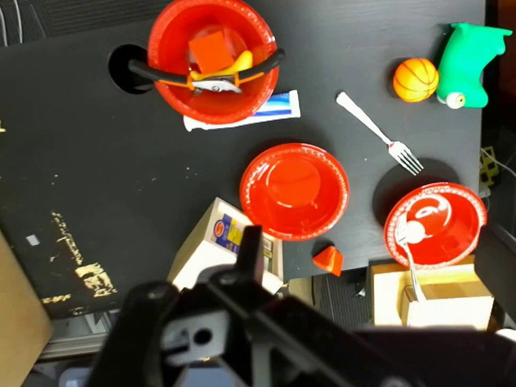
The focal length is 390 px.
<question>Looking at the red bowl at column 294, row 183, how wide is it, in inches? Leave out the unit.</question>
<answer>6.9</answer>
